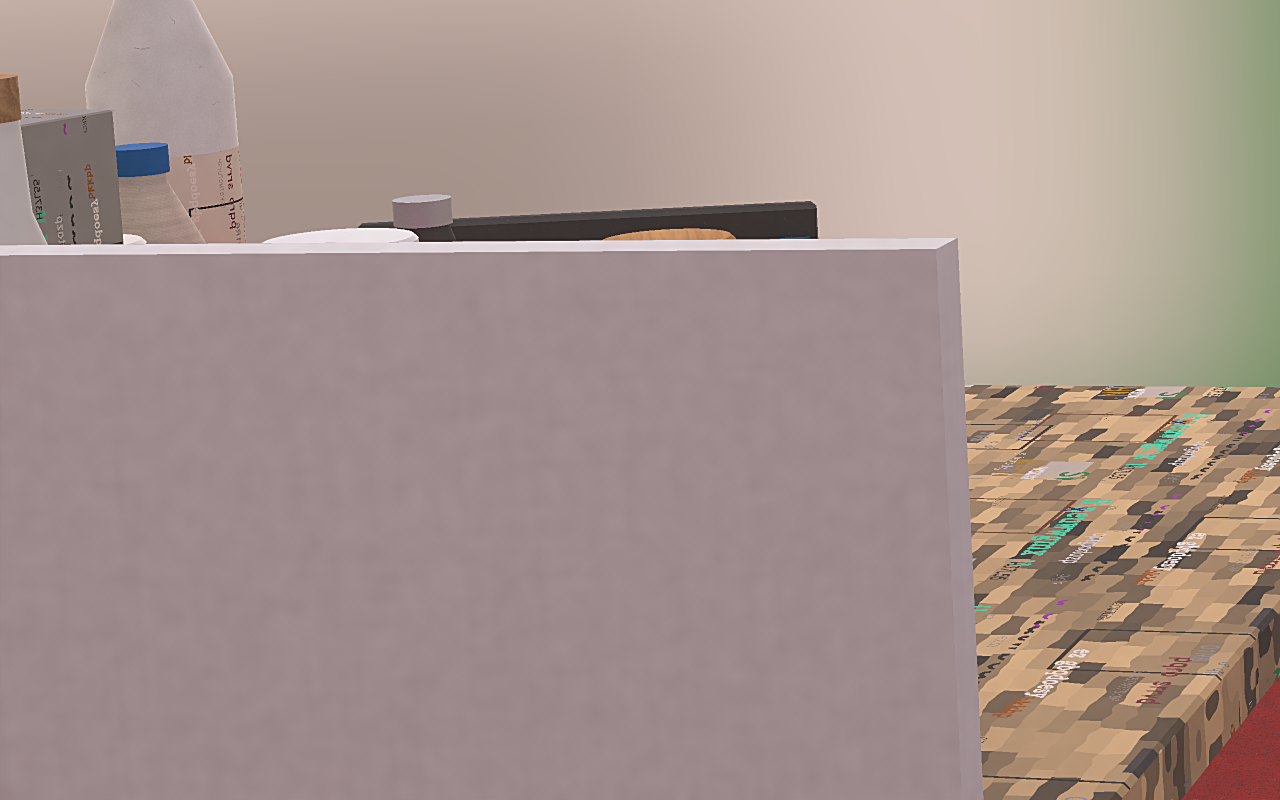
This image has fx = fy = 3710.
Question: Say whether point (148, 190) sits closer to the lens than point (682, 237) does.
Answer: no

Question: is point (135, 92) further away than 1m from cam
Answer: yes

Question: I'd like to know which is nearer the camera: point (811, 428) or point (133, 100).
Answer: point (811, 428)

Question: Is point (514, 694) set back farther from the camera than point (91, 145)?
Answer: no

